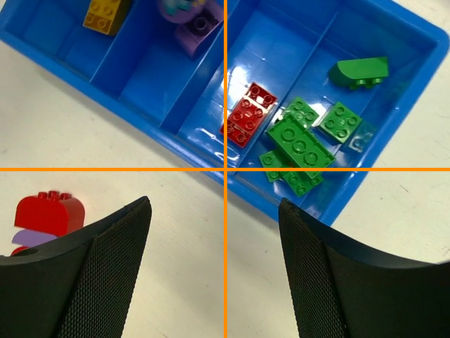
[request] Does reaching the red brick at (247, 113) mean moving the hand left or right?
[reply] right
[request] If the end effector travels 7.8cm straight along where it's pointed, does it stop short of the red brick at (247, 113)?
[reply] yes
